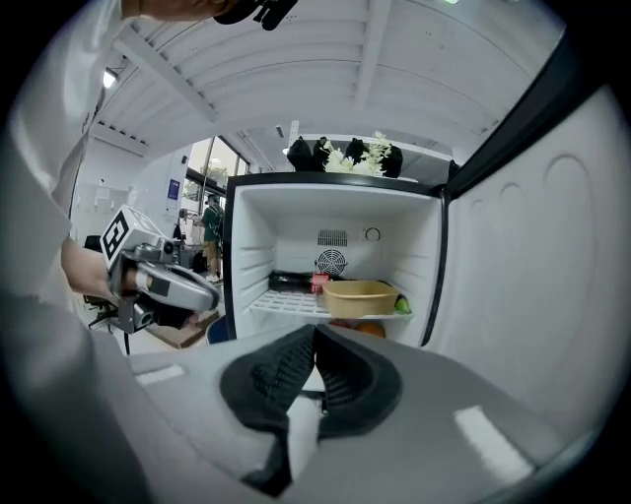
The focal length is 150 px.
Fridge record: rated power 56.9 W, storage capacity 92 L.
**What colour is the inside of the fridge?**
White

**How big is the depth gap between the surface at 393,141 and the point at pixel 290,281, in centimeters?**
44.9

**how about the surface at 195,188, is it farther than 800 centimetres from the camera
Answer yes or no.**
No

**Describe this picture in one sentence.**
A gripper with black jaws faces an open fridge holding a few items, while a person's arm with another gripper device is on the left.

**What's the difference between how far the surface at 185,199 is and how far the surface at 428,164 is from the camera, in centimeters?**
205.7

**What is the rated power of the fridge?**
The fridge's rated power is 56.9 W.

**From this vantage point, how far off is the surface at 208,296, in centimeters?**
14.4

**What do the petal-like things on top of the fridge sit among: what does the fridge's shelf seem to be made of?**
White wire or plastic

